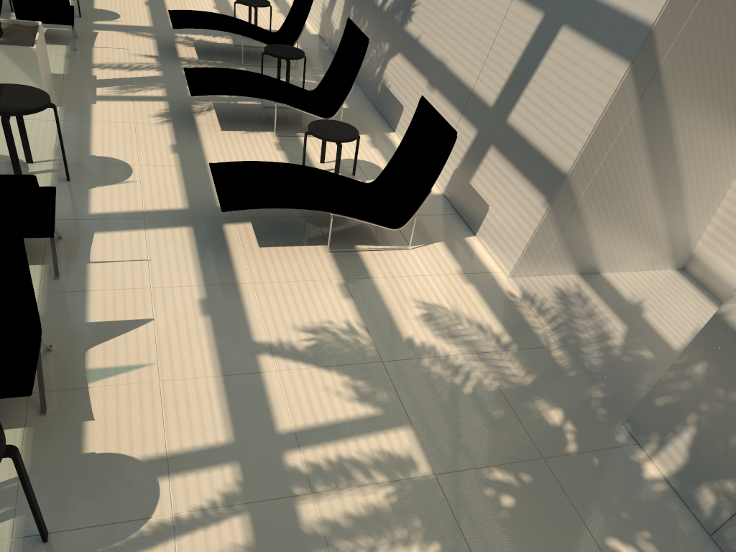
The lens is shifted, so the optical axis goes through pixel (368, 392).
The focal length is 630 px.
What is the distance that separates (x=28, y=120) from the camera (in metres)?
7.03

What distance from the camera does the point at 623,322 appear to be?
5.75 m

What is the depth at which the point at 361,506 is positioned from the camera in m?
3.82

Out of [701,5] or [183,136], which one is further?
[183,136]

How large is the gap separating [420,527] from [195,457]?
145 centimetres

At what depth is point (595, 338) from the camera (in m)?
5.49

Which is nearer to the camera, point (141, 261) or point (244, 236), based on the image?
point (141, 261)

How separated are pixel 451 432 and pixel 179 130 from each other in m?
5.33

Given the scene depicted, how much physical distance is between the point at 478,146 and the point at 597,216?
158 centimetres

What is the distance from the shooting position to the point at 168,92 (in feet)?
27.0

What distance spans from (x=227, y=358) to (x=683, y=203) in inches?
180

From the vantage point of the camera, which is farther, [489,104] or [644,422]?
[489,104]

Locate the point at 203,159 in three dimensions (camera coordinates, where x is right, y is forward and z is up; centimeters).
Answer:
(-183, 694, 258)

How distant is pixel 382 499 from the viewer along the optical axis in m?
3.88

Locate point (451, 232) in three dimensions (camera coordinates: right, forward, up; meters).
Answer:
(0.87, 6.54, 1.67)

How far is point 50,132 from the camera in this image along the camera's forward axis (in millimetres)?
6889

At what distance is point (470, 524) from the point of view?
3.84 metres

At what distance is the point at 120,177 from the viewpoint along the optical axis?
638cm

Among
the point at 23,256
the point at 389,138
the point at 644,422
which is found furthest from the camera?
the point at 389,138

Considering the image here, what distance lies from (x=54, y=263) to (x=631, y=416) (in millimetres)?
4639

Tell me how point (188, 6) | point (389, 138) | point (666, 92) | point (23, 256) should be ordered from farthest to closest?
point (188, 6), point (389, 138), point (666, 92), point (23, 256)

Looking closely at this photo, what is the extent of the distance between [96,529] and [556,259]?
15.4ft

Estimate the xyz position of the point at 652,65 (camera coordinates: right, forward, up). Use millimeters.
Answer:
(2239, 4924, 2568)
